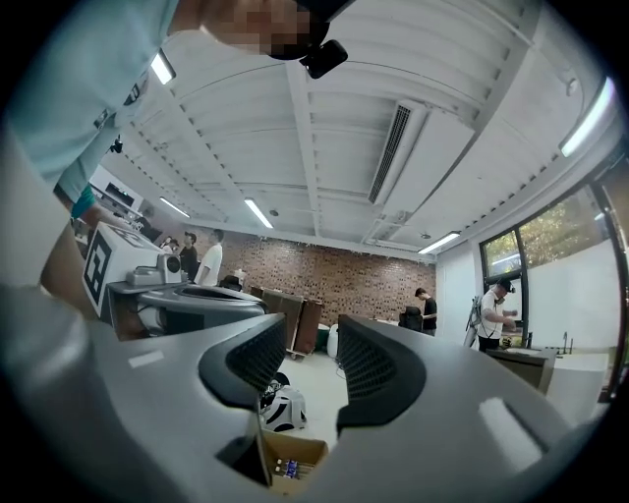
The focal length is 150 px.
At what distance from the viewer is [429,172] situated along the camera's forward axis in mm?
1264

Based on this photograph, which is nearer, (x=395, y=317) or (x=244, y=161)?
(x=244, y=161)

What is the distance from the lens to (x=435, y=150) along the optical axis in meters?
1.018

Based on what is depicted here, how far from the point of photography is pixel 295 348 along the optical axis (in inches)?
83.44

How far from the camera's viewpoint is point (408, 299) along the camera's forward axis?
3.310 metres

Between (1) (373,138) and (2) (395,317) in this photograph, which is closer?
(1) (373,138)

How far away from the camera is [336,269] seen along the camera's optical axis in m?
3.723

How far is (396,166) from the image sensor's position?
1375mm

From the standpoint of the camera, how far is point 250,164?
2181 mm

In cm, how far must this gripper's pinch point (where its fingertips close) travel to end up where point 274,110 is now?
200.3

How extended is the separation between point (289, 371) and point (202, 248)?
4499 millimetres

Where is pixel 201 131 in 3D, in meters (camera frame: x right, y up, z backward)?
(-1.635, 1.670, -1.526)

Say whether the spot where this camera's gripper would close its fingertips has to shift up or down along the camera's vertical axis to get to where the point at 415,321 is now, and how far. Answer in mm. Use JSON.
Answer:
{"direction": "down", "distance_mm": 1424}

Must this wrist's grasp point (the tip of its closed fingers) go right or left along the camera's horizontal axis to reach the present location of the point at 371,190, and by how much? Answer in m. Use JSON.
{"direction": "right", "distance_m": 0.803}

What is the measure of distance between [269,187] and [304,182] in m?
0.740

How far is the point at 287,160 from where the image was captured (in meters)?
2.006

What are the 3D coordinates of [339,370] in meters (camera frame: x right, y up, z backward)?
(0.416, -2.035, -1.953)

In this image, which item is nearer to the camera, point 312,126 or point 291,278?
point 312,126

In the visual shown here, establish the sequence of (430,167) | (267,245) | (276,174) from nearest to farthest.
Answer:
(430,167) < (276,174) < (267,245)

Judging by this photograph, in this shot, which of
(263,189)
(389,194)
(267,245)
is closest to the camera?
(389,194)

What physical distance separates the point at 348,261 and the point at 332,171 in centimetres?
238.2

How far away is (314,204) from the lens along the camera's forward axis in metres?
2.702

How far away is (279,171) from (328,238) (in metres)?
2.290

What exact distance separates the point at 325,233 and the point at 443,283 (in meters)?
3.432

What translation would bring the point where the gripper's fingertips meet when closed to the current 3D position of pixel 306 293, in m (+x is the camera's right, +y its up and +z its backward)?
(-0.185, -1.147, -3.475)

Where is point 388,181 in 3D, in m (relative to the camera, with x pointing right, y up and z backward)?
(0.896, 0.766, -1.583)

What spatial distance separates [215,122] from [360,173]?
213.7 centimetres
